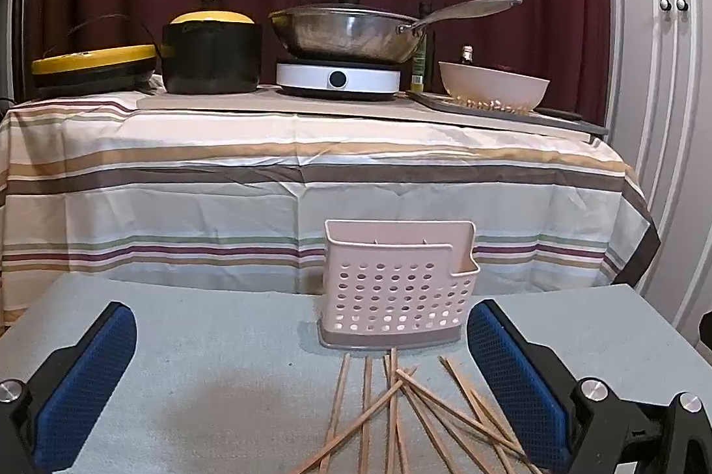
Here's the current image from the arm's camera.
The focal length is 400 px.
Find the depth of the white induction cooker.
~68.2 cm
